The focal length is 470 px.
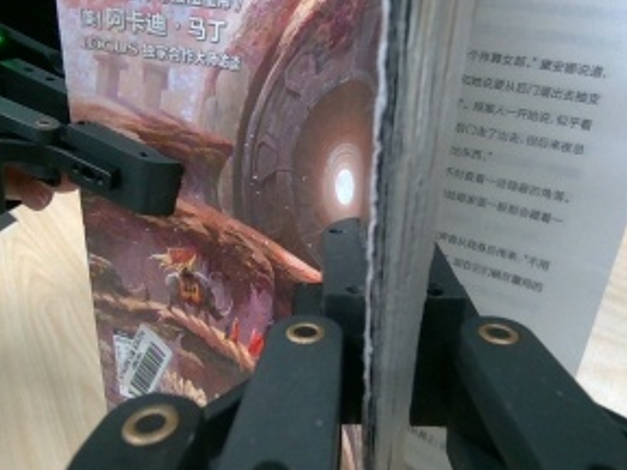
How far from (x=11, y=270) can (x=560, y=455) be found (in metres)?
0.45

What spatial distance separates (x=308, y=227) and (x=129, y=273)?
102 millimetres

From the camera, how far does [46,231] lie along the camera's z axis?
1.443 feet

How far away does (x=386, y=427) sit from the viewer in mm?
71

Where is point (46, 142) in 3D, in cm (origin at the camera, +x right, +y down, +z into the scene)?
(-8.9, -3.1, 16.0)

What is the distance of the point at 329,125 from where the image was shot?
104mm

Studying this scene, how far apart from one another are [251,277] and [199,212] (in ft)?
0.10

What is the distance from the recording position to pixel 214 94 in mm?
142

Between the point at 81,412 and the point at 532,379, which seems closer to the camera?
the point at 532,379

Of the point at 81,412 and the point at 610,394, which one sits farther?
the point at 81,412

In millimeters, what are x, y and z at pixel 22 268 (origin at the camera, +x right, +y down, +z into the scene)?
(-242, 28, 401)

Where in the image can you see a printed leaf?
[567,151]

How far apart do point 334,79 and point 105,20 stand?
0.10 metres

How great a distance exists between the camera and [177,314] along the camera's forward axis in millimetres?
187

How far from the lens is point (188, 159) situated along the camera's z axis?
162 millimetres

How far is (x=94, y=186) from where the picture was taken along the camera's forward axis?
165 millimetres

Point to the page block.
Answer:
(403, 236)

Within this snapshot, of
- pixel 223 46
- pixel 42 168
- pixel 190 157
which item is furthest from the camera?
pixel 42 168

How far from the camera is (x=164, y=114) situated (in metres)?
0.16
